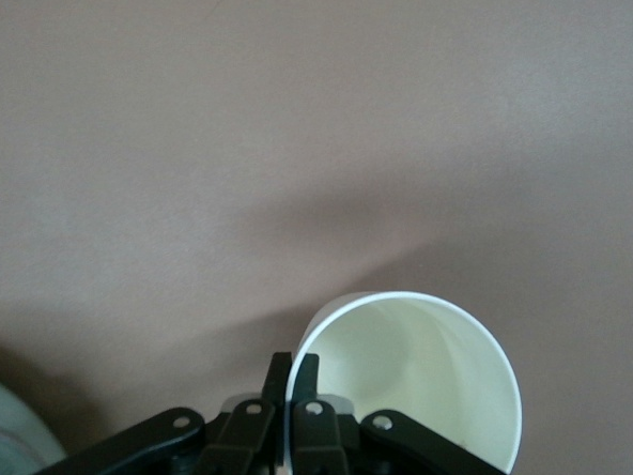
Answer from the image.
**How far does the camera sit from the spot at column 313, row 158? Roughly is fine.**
0.25 metres.

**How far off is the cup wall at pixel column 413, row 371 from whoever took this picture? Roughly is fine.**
0.21 metres.

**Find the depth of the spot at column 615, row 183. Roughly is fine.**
0.26 metres.

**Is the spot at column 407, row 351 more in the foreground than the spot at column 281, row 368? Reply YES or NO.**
NO.

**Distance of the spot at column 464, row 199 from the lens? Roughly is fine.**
0.25 metres.

